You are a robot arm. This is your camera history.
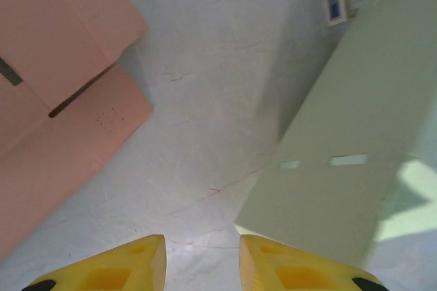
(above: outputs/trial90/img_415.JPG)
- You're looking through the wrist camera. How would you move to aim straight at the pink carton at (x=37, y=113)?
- left by 7.5 cm and up by 2.7 cm
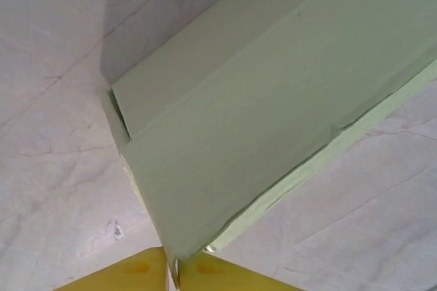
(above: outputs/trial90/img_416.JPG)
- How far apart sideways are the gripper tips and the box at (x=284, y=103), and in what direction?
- right by 2.7 cm
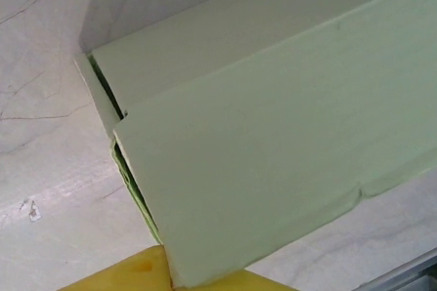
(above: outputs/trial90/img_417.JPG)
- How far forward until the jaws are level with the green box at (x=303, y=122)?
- 1.1 cm
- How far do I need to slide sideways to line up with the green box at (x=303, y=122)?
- right by 3.0 cm
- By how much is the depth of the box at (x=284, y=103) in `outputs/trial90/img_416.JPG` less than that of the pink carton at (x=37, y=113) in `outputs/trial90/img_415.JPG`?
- 3.7 cm
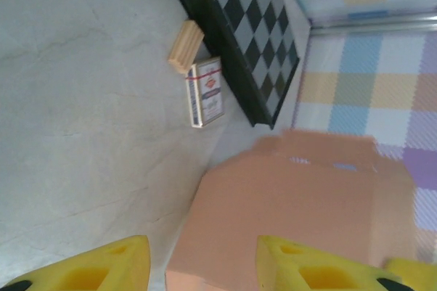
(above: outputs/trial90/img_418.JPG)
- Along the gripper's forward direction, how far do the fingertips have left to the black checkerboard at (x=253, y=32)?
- 38.5 cm
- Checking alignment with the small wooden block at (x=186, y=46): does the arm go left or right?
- left
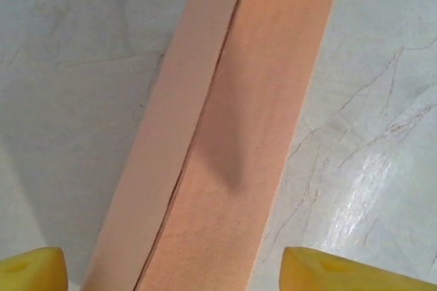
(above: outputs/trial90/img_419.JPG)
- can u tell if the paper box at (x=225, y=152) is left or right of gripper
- right
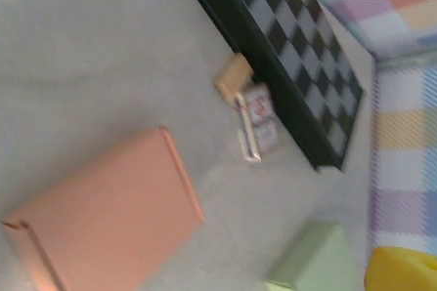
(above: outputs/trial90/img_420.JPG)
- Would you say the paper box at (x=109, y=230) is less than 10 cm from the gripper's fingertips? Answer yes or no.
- no
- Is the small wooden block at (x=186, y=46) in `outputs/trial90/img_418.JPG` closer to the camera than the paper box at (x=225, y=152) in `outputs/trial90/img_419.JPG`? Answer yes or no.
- no
